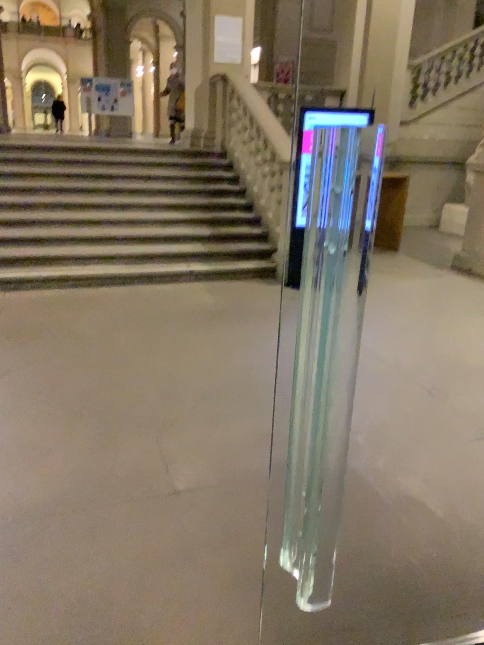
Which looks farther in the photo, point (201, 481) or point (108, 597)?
point (201, 481)

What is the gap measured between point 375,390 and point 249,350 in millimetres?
1006

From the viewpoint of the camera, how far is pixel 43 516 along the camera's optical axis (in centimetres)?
222

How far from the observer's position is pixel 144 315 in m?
4.79

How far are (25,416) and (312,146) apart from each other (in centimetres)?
250

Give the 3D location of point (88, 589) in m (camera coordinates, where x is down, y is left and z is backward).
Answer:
(0.96, 0.53, -1.87)

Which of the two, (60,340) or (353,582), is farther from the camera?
(60,340)

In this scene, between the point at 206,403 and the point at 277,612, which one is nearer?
the point at 277,612

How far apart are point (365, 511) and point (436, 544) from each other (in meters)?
0.31

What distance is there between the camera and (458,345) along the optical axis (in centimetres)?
441

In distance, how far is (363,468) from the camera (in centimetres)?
269

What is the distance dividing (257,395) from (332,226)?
7.76 ft

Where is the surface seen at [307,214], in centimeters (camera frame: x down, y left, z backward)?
(-22, -15, -118)

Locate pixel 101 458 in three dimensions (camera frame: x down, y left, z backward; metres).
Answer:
(0.71, 0.69, -2.65)

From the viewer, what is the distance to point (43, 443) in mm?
2756

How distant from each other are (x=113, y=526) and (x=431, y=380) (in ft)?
8.08

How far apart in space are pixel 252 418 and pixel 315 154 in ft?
7.13

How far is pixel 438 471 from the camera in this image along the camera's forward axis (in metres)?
2.68

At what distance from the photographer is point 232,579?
194 centimetres

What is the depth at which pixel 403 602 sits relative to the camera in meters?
1.88

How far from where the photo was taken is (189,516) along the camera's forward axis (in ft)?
7.42

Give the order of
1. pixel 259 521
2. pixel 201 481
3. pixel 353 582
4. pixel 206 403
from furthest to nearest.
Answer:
pixel 206 403 → pixel 201 481 → pixel 259 521 → pixel 353 582

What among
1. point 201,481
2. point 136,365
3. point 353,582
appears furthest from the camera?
point 136,365
